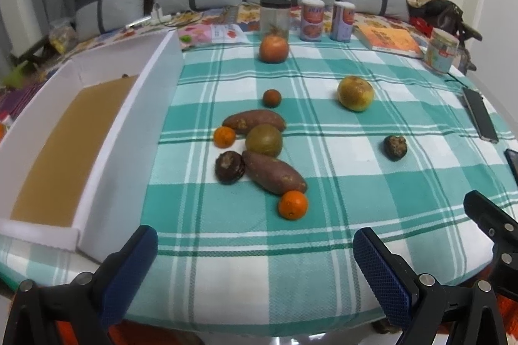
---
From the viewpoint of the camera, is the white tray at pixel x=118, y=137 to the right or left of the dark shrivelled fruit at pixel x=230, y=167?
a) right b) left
b

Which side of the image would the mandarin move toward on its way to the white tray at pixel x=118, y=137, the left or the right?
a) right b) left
b

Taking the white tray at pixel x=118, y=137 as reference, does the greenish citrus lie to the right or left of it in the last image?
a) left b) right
b

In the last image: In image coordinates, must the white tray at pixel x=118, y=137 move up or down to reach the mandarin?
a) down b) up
a

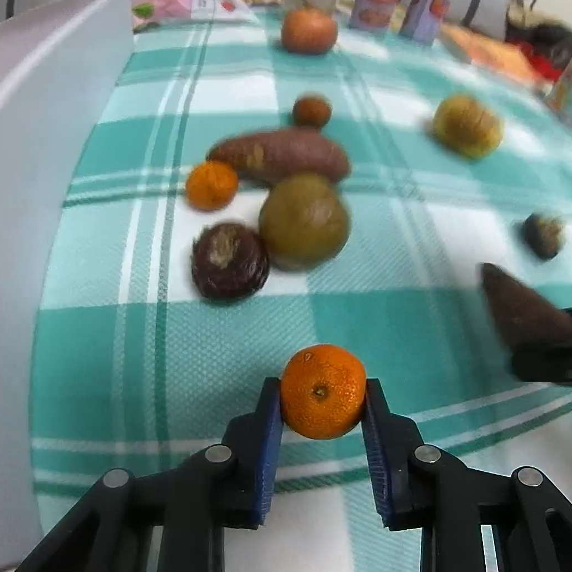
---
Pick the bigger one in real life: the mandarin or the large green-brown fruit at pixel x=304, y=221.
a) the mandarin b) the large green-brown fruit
b

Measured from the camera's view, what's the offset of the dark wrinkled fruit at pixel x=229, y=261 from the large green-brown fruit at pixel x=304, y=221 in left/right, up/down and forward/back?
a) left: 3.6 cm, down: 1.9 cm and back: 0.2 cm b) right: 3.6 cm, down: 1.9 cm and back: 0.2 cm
a

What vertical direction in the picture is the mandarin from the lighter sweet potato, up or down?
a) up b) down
b

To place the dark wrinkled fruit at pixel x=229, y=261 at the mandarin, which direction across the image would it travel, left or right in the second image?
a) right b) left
a

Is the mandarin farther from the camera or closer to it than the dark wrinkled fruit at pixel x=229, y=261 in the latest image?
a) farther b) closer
b

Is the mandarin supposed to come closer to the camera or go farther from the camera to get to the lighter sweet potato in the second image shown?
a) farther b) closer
a

